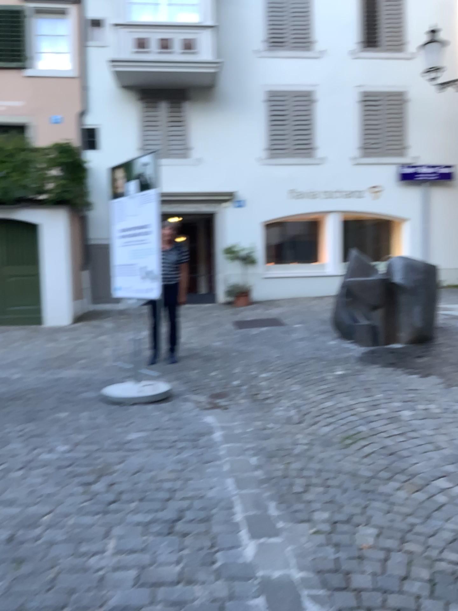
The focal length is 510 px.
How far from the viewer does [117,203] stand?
193 inches

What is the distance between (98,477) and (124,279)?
2227mm

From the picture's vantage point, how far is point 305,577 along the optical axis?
210 centimetres

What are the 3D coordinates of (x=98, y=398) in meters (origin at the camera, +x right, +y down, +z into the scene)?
(-1.23, 0.94, 4.86)

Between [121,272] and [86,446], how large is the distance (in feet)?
5.99

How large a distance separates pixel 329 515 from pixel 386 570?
0.49 m

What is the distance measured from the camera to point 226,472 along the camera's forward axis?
3160 mm

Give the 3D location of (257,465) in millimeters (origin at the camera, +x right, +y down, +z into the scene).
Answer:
(188, 1056, 3262)

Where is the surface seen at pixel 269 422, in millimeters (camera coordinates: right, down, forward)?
(329, 979, 4074)

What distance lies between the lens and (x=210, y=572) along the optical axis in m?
2.14

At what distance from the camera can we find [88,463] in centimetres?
333

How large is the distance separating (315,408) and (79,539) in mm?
2417

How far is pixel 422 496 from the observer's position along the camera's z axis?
275cm

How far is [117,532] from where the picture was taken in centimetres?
247

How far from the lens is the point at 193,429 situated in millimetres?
3971

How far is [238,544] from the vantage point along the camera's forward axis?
2.36 m
